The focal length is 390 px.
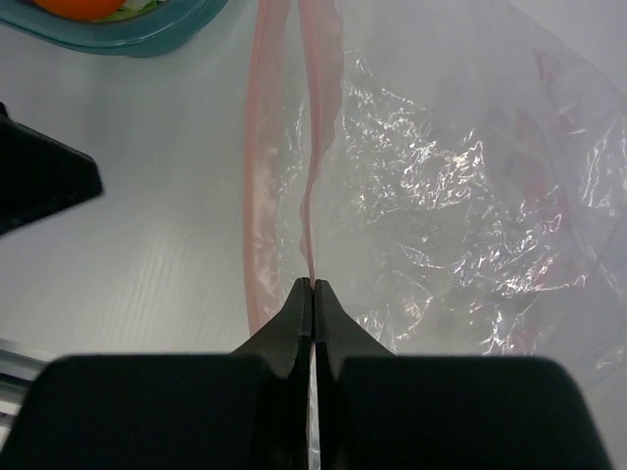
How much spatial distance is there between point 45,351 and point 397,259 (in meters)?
0.279

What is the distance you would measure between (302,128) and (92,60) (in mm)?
164

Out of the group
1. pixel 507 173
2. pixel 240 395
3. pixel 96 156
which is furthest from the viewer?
pixel 507 173

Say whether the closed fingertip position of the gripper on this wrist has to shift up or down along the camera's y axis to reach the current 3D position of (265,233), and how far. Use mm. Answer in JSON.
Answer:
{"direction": "up", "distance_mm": 24}

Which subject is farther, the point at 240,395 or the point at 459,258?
the point at 459,258

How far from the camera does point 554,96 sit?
1.038 ft

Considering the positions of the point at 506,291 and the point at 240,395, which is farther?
the point at 506,291

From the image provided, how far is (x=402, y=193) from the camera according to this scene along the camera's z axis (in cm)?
30.1

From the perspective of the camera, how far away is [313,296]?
0.414 ft

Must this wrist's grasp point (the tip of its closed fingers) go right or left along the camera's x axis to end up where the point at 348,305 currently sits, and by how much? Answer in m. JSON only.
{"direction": "right", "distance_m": 0.026}

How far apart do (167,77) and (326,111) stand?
0.124 metres

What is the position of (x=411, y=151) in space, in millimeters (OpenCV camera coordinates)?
(74, -69, 302)

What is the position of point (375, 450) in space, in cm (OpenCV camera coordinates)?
(0.5, 1.6, 3.0)

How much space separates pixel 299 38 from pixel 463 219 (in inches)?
7.54

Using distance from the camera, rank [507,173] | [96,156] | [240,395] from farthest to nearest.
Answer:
[507,173] → [96,156] → [240,395]

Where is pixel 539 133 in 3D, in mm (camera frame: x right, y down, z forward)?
(183, -87, 314)

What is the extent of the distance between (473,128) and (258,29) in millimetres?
186

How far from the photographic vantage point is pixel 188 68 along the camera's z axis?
291 millimetres

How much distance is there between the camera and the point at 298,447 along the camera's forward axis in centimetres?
6.6

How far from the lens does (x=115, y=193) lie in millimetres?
288

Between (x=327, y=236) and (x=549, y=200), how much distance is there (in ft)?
0.613

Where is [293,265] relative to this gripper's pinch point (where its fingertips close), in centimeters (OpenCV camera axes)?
(-1.7, 0.1, 15.2)

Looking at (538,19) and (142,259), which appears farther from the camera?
(538,19)

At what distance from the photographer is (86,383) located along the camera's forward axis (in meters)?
0.033

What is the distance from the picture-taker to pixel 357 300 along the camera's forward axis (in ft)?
0.995

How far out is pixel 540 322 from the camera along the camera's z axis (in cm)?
32.1

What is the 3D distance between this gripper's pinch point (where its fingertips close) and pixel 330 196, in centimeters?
16.2
